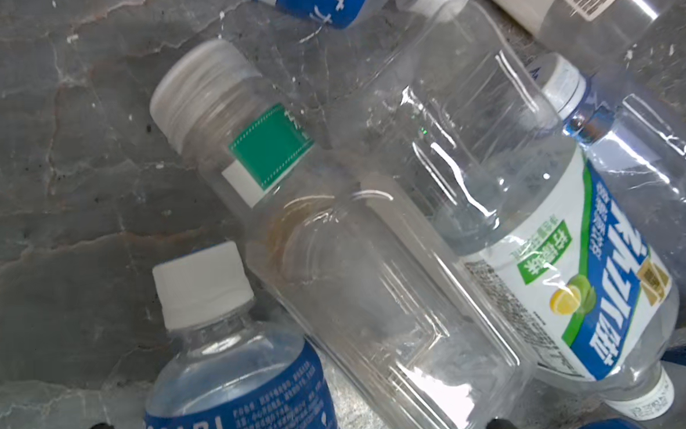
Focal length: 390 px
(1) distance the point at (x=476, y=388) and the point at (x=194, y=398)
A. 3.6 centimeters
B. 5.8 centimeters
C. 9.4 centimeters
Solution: C. 9.4 centimeters
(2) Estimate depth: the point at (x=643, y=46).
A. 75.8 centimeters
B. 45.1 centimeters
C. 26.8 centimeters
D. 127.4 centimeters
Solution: C. 26.8 centimeters
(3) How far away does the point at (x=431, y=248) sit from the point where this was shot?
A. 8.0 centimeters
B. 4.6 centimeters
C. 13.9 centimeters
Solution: C. 13.9 centimeters
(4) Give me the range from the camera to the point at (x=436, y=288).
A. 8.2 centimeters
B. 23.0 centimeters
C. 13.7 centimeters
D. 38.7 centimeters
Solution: C. 13.7 centimeters
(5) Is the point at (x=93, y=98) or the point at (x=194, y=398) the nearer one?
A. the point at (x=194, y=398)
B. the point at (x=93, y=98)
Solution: A. the point at (x=194, y=398)
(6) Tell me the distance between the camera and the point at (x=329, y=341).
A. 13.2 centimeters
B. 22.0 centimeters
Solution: A. 13.2 centimeters
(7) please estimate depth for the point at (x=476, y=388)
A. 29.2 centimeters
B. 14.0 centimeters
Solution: B. 14.0 centimeters
